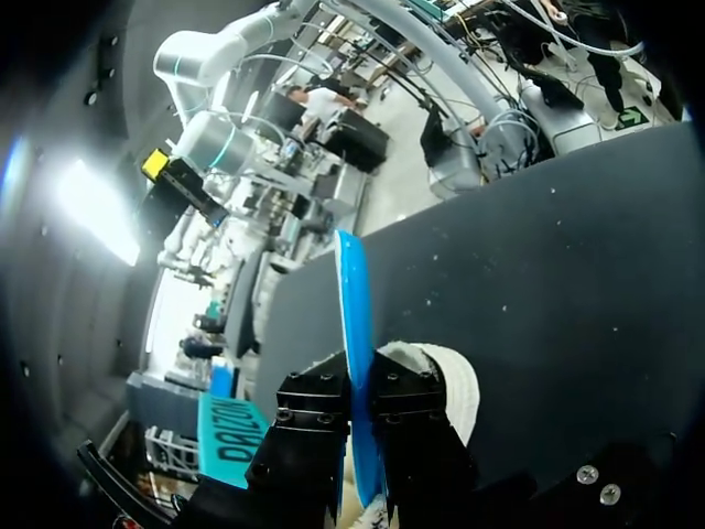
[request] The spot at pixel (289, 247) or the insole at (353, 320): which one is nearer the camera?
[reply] The insole at (353, 320) is the nearer one.
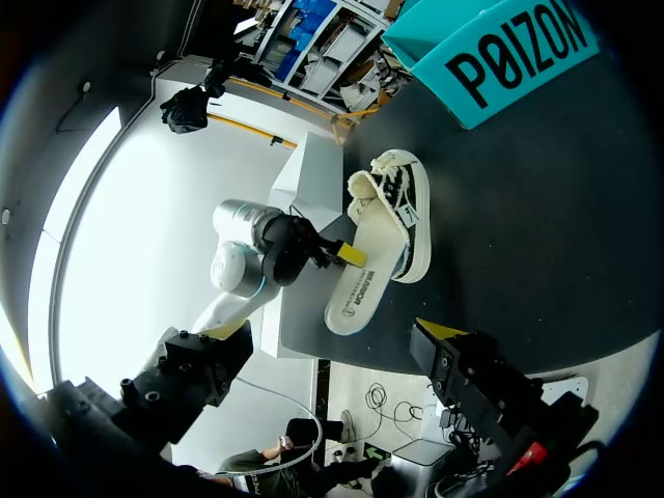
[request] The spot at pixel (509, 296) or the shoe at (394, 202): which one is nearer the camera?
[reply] The spot at pixel (509, 296) is the nearer one.
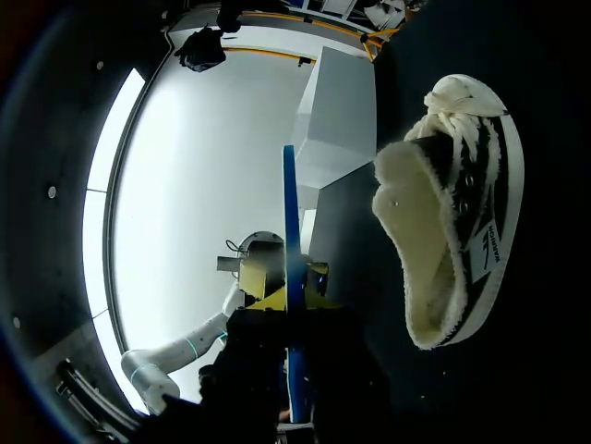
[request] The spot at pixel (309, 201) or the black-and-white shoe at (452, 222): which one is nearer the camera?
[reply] The black-and-white shoe at (452, 222) is the nearer one.
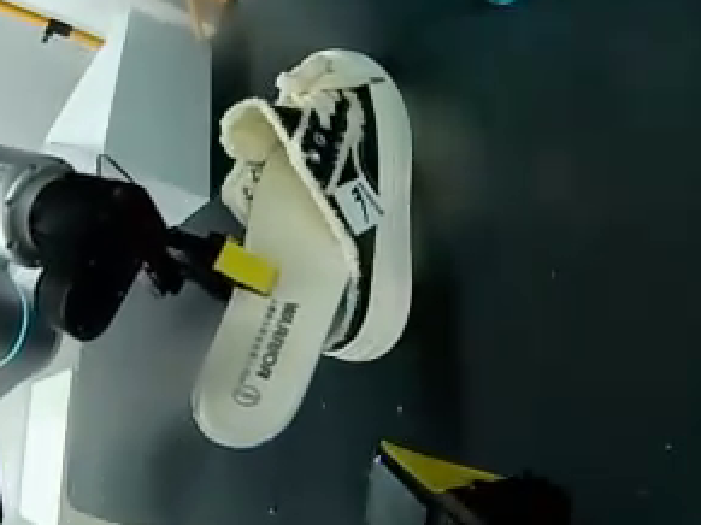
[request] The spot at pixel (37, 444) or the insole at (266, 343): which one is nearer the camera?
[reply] The insole at (266, 343) is the nearer one.
